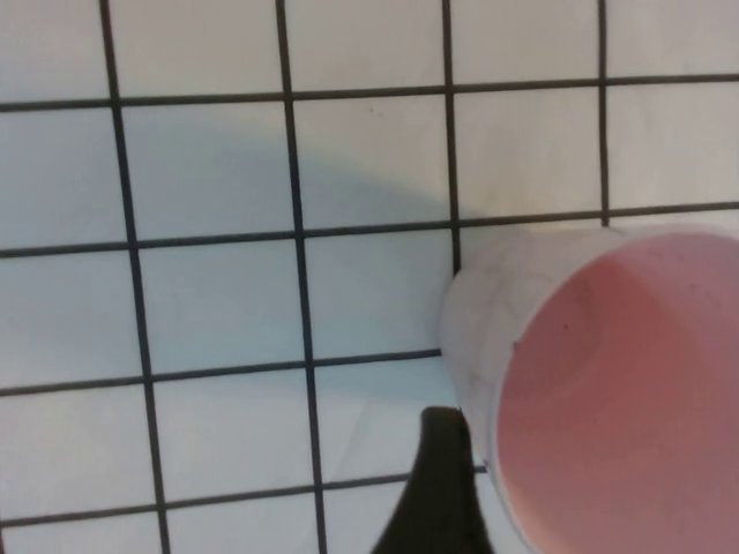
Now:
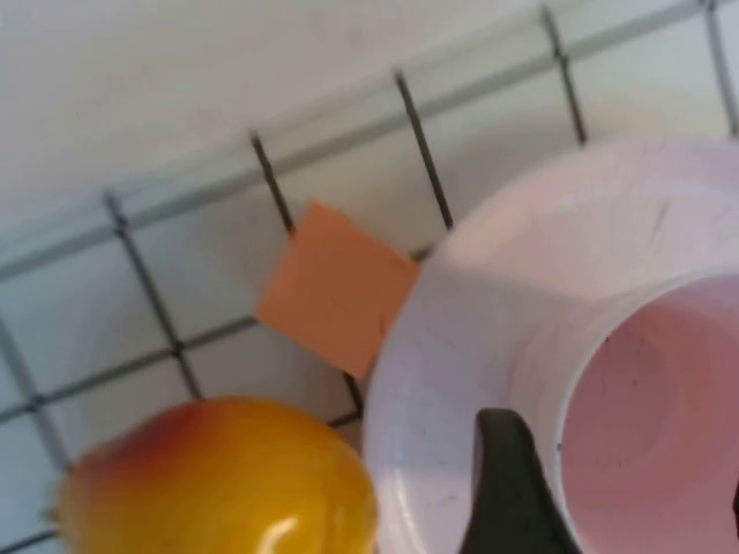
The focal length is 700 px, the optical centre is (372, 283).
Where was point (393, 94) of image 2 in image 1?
out of view
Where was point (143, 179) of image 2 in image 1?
out of view
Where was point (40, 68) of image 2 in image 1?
out of view
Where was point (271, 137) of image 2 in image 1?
out of view
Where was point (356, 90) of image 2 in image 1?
out of view
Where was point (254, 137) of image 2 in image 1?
out of view
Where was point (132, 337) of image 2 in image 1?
out of view
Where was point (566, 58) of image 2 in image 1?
out of view
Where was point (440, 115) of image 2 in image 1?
out of view
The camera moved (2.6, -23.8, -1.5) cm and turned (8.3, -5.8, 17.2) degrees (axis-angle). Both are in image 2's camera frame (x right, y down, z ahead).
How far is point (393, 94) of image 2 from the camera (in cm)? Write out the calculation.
Same point in image 1: out of view, so can't triangulate
Depth by eye: about 25.8 cm
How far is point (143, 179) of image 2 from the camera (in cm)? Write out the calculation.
Same point in image 1: out of view, so can't triangulate
Depth by eye: about 25.6 cm
